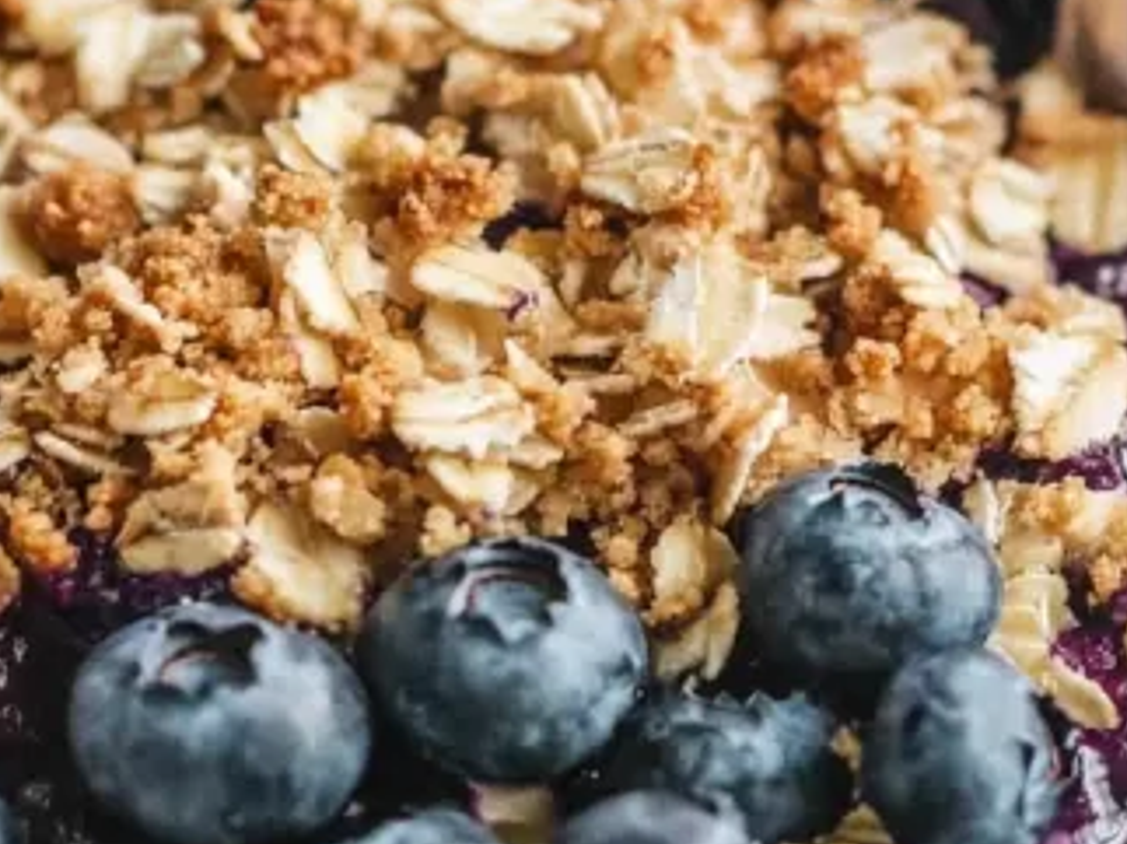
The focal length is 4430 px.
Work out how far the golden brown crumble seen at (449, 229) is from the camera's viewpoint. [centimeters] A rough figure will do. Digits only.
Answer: 26
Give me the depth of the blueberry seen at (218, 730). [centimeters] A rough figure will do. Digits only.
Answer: 23
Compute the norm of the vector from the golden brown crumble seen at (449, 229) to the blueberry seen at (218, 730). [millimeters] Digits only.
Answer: 40
